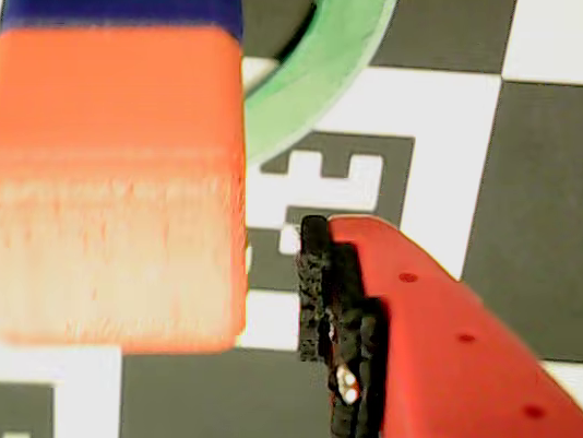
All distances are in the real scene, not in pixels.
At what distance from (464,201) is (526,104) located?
0.050 ft

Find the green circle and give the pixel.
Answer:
(306, 90)

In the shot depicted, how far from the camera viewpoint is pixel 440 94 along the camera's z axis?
0.299 ft

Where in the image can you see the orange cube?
(111, 176)

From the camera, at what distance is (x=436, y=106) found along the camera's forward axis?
0.09 m

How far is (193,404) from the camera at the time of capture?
10.7 centimetres

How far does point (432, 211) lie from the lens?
3.79 inches

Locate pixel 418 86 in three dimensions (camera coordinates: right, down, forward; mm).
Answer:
(16, -17, 91)

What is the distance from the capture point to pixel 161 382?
0.10 m

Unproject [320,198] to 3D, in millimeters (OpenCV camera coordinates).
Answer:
(4, -3, 95)

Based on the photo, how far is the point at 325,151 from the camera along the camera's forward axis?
93mm

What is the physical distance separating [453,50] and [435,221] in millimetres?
23

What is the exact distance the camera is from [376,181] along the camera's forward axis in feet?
0.31

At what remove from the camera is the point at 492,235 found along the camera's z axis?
3.86 inches
